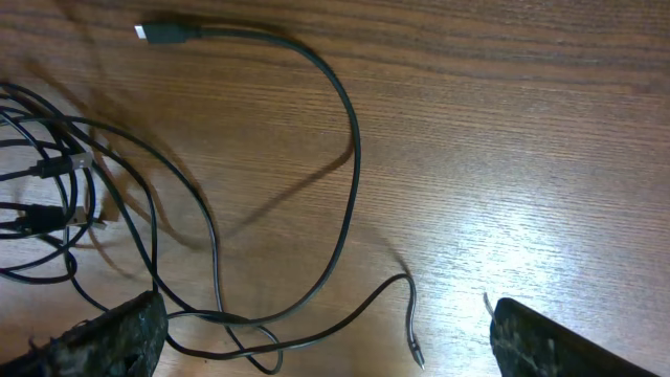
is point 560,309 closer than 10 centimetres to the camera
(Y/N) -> N
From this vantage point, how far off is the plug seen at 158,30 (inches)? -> 7.8 inches
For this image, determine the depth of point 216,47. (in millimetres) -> 201 millimetres
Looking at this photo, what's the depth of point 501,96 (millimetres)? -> 195 millimetres
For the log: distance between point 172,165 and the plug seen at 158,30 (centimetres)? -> 8.5 centimetres
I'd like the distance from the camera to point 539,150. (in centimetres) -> 20.4 centimetres
